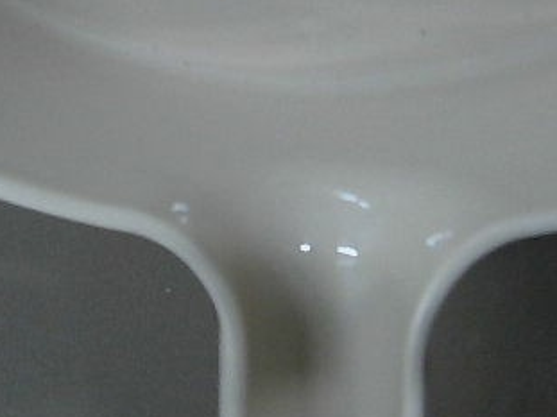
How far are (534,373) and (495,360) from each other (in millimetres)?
10

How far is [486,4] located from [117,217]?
0.090 meters

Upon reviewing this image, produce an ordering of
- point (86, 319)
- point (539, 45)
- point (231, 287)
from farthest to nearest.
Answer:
point (86, 319), point (539, 45), point (231, 287)

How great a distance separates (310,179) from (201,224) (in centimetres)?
2.1

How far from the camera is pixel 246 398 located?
0.152 meters

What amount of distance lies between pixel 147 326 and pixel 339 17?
8.4cm

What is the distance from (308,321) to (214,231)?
0.079 ft

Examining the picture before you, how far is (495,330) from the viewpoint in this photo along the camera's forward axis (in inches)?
7.83

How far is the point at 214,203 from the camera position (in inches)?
5.54

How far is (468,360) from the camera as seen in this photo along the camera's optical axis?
201mm

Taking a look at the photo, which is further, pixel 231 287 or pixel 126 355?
pixel 126 355

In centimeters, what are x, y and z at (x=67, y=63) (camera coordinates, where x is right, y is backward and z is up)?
(-4.3, -16.9, 3.0)

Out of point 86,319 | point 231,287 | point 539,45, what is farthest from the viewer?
point 86,319

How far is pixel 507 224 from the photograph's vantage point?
0.145 m

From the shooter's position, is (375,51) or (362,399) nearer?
(362,399)

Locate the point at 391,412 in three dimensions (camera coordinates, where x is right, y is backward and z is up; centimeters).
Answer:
(2.2, -16.3, -4.0)

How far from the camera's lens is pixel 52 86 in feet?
0.536

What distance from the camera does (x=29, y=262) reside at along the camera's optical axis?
192 mm

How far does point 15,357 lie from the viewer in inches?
7.87

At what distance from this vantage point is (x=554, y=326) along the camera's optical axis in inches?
7.83

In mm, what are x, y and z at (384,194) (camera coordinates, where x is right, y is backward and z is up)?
(18, -147, 2)

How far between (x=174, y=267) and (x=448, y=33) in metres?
0.080

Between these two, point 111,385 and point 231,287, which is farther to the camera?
point 111,385
